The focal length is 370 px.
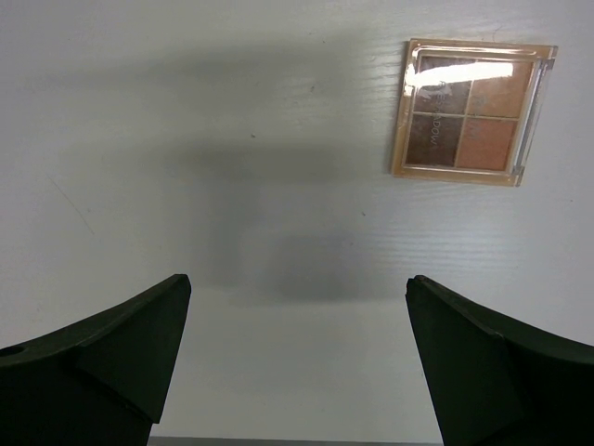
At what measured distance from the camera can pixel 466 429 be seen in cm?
9.7

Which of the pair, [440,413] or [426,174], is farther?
[426,174]

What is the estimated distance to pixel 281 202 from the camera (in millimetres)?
217

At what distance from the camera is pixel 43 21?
191 millimetres

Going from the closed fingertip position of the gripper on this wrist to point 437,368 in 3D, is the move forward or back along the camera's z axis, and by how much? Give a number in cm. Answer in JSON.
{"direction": "back", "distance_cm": 3.3}

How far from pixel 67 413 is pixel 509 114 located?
0.210 metres

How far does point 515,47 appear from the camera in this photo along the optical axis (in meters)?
0.173

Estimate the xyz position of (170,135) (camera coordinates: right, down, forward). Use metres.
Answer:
(-0.076, -0.053, 0.208)

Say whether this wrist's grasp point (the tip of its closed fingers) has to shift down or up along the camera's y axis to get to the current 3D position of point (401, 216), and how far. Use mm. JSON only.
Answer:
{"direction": "up", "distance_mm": 28}

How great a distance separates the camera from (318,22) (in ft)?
0.590

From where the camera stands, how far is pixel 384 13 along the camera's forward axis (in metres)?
0.176

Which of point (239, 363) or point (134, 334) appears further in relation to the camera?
point (239, 363)

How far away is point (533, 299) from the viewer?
225mm

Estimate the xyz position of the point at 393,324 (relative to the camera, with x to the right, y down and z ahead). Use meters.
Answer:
(0.059, 0.064, 0.241)

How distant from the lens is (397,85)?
0.614ft

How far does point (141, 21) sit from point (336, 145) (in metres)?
0.120

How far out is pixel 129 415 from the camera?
0.318ft

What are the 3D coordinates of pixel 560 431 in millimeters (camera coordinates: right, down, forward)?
(46, 36, 64)

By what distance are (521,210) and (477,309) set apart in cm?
13.1

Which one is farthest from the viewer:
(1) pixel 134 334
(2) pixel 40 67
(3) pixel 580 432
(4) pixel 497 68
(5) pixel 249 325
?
(5) pixel 249 325

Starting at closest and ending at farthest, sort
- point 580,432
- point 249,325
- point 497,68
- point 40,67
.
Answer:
1. point 580,432
2. point 497,68
3. point 40,67
4. point 249,325

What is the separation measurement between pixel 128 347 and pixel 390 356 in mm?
196

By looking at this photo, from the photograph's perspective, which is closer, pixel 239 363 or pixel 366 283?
pixel 366 283

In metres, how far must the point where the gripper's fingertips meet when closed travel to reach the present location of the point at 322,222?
0.076

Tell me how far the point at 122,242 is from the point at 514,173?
0.238m

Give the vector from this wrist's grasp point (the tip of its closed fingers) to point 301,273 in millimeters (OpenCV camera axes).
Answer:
(1, 8, 84)

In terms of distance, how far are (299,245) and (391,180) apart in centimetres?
6.7
